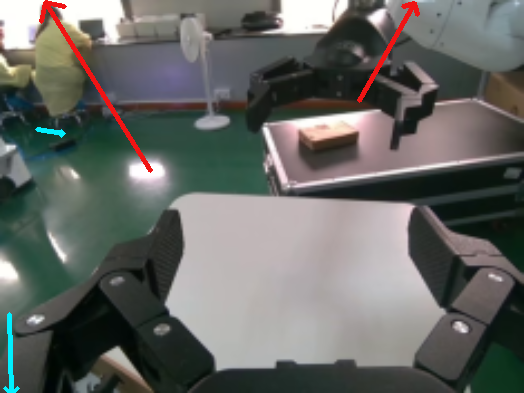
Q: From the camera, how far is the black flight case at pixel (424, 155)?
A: about 151 centimetres
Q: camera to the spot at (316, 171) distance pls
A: about 142 centimetres
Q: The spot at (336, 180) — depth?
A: about 136 centimetres
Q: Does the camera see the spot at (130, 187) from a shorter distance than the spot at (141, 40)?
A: yes
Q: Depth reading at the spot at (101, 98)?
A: about 339 centimetres
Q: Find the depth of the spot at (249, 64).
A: about 314 centimetres
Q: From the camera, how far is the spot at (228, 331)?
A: about 53 centimetres
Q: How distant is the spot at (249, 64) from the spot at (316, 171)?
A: about 204 centimetres
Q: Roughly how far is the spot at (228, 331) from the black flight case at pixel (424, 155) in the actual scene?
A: about 129 centimetres
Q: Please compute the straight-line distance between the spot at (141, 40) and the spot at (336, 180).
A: about 255 centimetres
